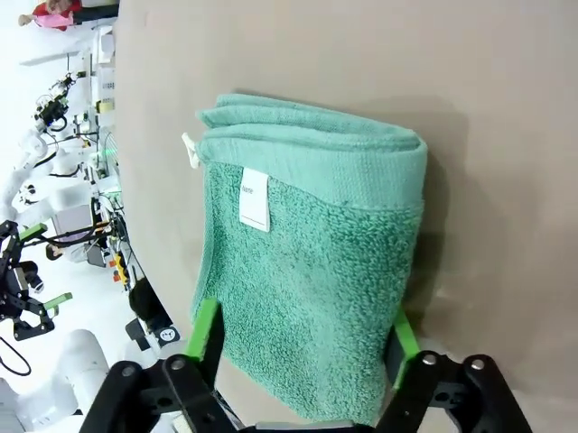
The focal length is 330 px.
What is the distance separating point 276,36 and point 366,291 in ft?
0.482

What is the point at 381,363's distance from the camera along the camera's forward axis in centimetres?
12.1

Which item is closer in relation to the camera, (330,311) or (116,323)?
(330,311)

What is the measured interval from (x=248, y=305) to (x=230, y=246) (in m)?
0.040

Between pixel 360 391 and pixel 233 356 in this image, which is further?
pixel 233 356

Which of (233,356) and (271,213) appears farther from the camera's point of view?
(233,356)

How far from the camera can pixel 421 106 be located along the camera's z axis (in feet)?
0.374

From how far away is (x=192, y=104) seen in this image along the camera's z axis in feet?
0.901

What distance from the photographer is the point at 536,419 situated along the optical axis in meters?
0.090

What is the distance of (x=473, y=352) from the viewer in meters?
0.115

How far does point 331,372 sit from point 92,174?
246.1 cm

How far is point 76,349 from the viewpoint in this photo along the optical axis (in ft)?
1.984

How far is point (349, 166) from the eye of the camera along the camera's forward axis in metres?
0.105

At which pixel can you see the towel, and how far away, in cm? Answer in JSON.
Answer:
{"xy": [316, 244], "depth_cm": 12.7}

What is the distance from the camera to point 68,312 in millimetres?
3048

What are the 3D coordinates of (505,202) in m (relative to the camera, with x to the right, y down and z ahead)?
(0.074, -0.007, 0.096)

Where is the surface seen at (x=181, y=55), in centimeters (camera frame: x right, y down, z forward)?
(-10.6, -16.2, 27.7)

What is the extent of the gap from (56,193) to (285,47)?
1.759 m
